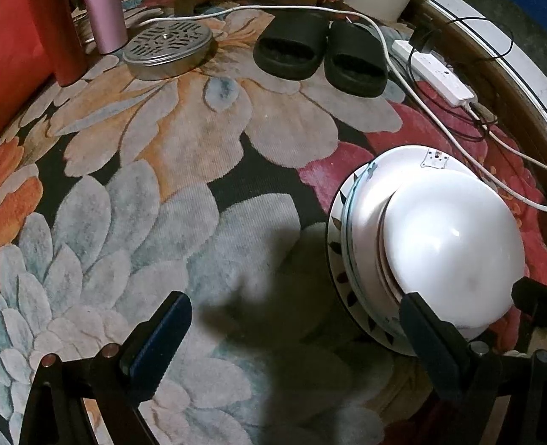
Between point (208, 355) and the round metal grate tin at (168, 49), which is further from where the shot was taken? the round metal grate tin at (168, 49)
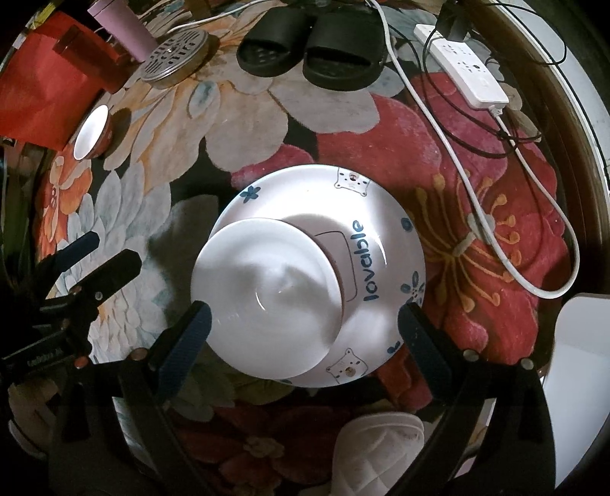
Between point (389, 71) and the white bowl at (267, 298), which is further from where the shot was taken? point (389, 71)
